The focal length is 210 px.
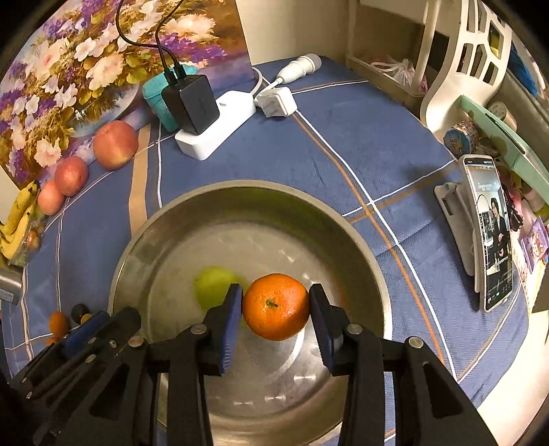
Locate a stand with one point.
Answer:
(459, 231)

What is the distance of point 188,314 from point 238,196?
0.376 feet

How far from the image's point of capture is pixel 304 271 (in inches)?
6.79

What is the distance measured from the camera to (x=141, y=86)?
0.778 ft

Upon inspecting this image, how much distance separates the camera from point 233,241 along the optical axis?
18.9cm

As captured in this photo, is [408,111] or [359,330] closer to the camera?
[359,330]

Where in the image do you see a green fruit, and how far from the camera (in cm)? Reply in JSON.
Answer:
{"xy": [211, 285], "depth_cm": 16.9}

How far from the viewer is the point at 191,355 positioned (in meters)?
0.061

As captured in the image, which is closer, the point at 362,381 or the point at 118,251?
the point at 362,381

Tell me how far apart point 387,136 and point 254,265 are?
236 millimetres

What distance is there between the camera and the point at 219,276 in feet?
0.568

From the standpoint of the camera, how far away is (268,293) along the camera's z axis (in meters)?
0.109

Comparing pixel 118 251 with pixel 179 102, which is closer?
pixel 179 102

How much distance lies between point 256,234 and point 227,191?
0.046 meters

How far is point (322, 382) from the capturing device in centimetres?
13.6

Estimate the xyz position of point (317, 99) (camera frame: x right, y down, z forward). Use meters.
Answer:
(0.067, -0.207, 0.268)

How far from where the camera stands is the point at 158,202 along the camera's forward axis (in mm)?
209

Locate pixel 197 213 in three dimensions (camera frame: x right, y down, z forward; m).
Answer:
(-0.070, -0.021, 0.184)

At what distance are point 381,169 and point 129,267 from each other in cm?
28.0

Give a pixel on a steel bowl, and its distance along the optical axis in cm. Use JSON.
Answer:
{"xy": [165, 220], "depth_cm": 17.5}
